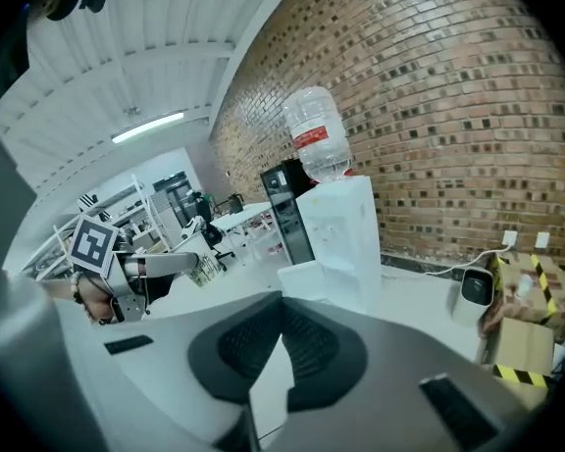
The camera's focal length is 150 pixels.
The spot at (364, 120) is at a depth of 28.6 inches.
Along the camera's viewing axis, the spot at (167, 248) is 83.8 inches out.
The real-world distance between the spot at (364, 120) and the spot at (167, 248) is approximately 119.3 inches.
